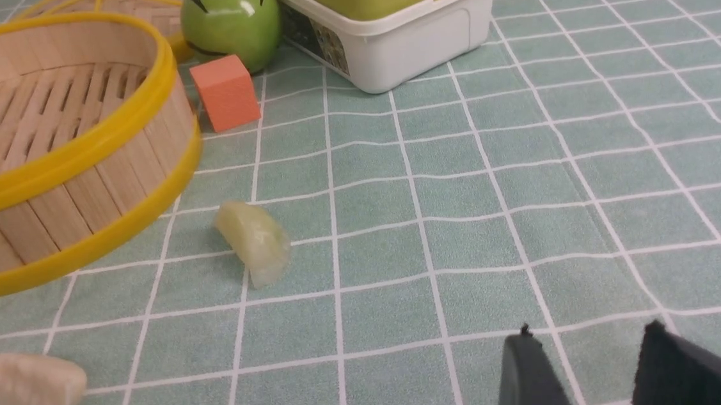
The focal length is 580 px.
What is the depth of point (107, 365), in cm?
27.9
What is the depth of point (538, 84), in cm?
41.6
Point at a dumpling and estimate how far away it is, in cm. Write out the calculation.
Pixel: (254, 241)
Endpoints: (232, 201), (281, 276)
Apparent size = sqrt((281 - 232)**2 + (276 - 201)**2) = 90 px
Real size ~ 5.0 cm
Depth = focal length * real size / apparent size = 580 * 5.0 / 90 = 32.2 cm
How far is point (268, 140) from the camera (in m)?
0.40
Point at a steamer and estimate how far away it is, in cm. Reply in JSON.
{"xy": [66, 149], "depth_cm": 29.7}
